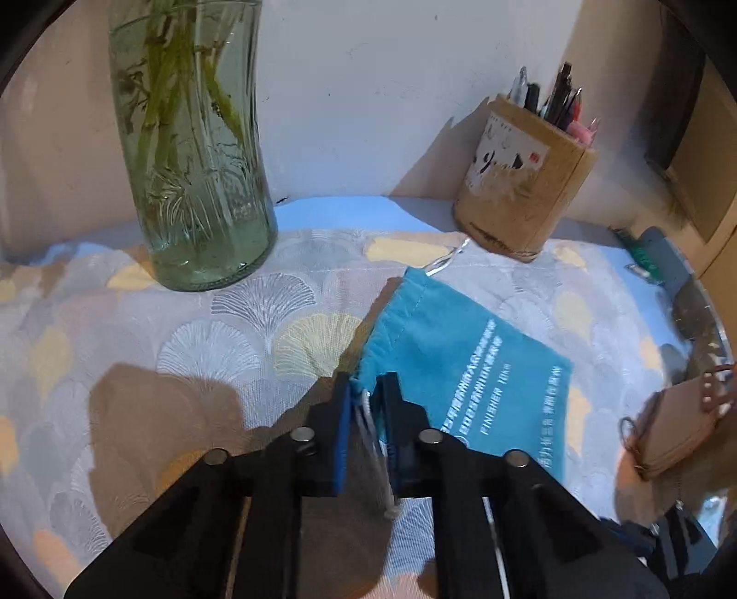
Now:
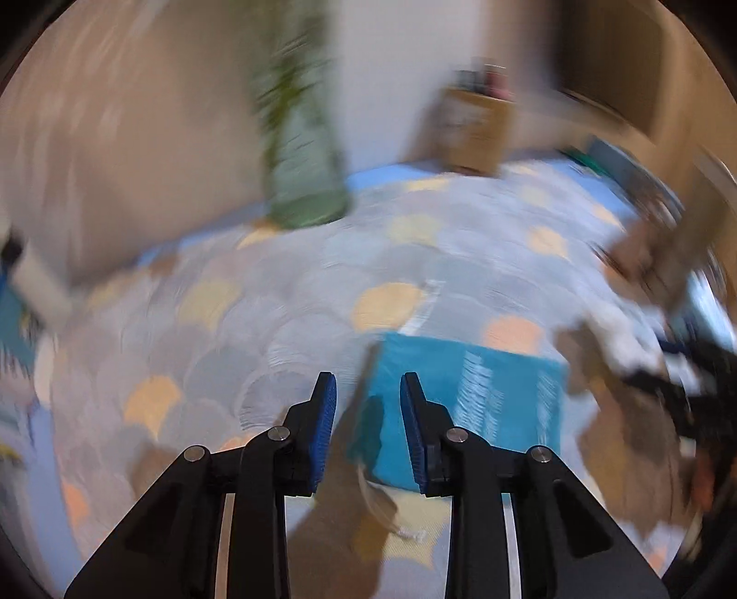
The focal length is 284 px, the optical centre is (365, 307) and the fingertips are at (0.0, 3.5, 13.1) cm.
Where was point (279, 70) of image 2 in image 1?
[162, 12]
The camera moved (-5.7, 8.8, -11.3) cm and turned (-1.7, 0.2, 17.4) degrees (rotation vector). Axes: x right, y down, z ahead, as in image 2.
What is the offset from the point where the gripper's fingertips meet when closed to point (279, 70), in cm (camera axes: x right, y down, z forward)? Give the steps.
In image 1: (162, 12)
Lens distortion: too large to triangulate
Depth ≈ 15.7 cm
Right of the camera ≈ -6.7 cm
Down from the camera ≈ -18.6 cm
Offset = (right, down, depth) - fingertips = (-6.7, -18.6, 15.7) - (0.0, 3.5, 13.1) = (-6.7, -22.1, 2.6) cm
If I closed now, would that point be between the fingertips? no
